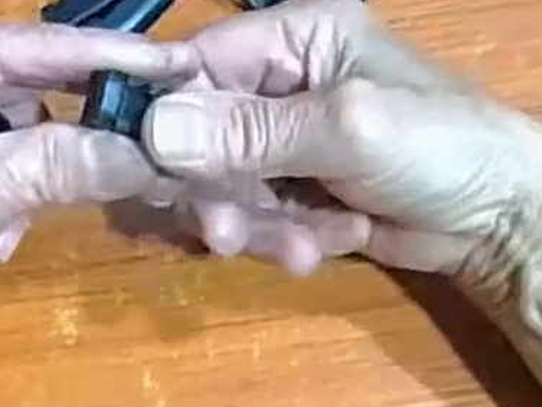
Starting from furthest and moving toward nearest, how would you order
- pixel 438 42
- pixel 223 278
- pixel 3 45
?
pixel 438 42, pixel 223 278, pixel 3 45

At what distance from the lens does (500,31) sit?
0.404m

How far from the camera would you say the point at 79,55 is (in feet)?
0.899

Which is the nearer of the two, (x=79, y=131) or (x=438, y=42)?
(x=79, y=131)

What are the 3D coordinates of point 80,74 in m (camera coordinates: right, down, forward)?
(-0.053, -0.035, 0.276)

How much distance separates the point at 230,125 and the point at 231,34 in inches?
1.41

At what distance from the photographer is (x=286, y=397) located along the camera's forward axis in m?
0.337

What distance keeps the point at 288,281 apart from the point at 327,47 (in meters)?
0.093

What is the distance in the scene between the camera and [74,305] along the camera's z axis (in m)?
0.345

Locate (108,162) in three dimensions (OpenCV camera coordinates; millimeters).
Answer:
(-45, -11, 278)

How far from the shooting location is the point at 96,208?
36.0cm

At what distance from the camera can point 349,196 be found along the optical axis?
28.3cm

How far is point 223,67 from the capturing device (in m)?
0.299

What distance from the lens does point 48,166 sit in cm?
27.6

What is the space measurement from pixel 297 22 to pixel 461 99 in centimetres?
5.3

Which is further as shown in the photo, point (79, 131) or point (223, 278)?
point (223, 278)

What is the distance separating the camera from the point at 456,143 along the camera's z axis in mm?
279

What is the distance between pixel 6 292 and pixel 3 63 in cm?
10.2

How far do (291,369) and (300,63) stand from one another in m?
0.105

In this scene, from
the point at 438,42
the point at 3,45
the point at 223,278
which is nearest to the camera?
the point at 3,45

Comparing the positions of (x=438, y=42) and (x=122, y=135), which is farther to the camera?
(x=438, y=42)

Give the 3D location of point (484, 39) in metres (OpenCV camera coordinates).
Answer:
(0.083, -0.064, 0.402)

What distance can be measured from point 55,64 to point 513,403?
180mm
